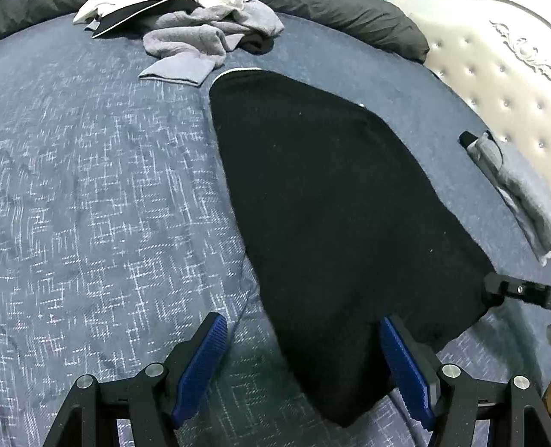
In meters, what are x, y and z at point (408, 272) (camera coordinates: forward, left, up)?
(0.161, -0.090, -0.032)

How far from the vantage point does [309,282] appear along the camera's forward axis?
15.3cm

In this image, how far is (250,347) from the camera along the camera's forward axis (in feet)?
0.494

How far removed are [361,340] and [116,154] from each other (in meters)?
0.224

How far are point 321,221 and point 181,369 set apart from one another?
13.1 cm

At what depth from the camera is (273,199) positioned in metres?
0.185

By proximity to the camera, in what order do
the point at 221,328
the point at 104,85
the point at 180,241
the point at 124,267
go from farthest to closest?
the point at 104,85, the point at 180,241, the point at 124,267, the point at 221,328

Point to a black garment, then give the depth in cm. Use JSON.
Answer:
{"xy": [327, 210], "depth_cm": 18.3}

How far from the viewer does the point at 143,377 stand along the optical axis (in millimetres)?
67

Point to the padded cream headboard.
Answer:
(516,82)

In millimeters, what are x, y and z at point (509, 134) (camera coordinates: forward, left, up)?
(618, -799, 343)

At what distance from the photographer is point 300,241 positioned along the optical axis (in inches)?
6.67

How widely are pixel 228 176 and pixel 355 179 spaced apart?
0.327 ft

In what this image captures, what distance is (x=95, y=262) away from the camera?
0.469 feet

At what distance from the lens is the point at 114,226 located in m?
0.160

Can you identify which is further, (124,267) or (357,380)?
(124,267)

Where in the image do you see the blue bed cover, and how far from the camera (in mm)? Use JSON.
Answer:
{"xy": [87, 189], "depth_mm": 163}

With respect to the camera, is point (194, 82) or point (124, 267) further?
point (194, 82)

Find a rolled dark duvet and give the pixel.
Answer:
(336, 0)

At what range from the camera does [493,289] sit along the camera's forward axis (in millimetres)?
167

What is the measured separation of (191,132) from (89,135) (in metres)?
0.098

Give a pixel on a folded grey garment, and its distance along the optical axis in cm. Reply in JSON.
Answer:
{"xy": [516, 184], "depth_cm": 38.2}
